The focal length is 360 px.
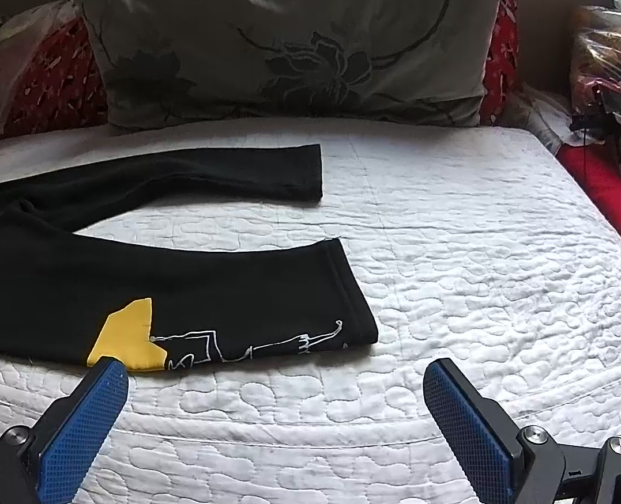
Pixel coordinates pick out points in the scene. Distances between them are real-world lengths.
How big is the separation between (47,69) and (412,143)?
2.208 ft

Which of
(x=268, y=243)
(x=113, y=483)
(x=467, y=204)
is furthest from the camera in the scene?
(x=467, y=204)

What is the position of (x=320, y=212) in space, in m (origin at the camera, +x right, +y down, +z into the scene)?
(0.010, -0.037, 0.338)

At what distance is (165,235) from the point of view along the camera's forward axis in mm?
296

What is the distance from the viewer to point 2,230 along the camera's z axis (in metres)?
0.274

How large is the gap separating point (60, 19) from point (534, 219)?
89.0 cm

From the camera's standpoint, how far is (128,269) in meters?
0.261

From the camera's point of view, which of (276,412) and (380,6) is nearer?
(276,412)

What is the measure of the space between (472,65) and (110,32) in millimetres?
536

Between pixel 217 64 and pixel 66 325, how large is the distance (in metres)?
0.400

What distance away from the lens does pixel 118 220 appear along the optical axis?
1.018ft

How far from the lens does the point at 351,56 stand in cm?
44.5

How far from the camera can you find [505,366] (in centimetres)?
23.2

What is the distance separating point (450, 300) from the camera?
10.75 inches

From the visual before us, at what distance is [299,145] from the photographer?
43.4cm

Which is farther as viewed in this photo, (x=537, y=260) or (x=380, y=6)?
(x=380, y=6)

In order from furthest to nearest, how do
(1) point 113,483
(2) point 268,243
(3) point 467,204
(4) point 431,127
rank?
(4) point 431,127 > (3) point 467,204 > (2) point 268,243 > (1) point 113,483

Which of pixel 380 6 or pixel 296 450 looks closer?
pixel 296 450

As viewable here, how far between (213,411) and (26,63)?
0.740m

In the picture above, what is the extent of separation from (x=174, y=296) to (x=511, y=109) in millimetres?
836

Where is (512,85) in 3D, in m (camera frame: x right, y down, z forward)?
(0.411, -0.326, 0.568)

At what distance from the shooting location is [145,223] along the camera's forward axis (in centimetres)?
30.7

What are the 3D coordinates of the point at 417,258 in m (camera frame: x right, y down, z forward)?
(0.094, 0.005, 0.305)
